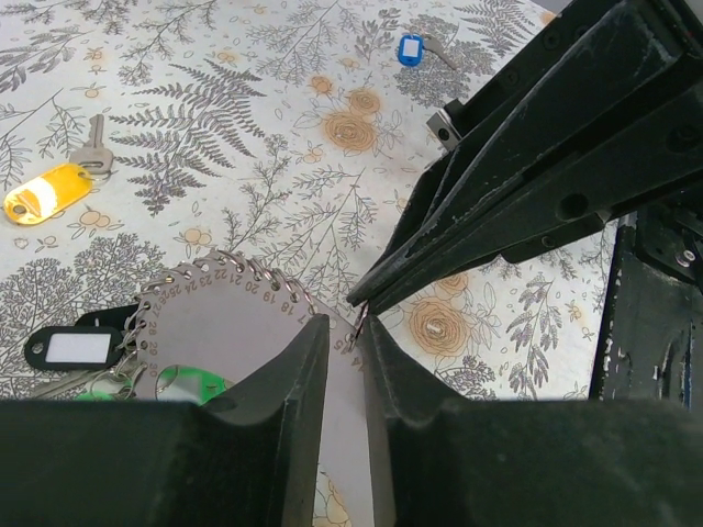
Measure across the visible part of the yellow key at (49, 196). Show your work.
Actual size ≈ 2.3 cm
Endpoints: (38, 175), (58, 212)
Size in pixels = sqrt((58 - 38)^2 + (212 - 175)^2) = 42 px
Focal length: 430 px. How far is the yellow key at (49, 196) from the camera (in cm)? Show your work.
Distance from the camera = focal length * actual size / size in pixels = 430 * 2.3 / 42 = 23.5 cm
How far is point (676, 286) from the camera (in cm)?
34.0
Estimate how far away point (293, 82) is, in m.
0.35
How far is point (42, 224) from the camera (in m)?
0.24
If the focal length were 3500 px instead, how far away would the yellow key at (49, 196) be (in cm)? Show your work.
Distance from the camera = focal length * actual size / size in pixels = 3500 * 2.3 / 42 = 191.7 cm
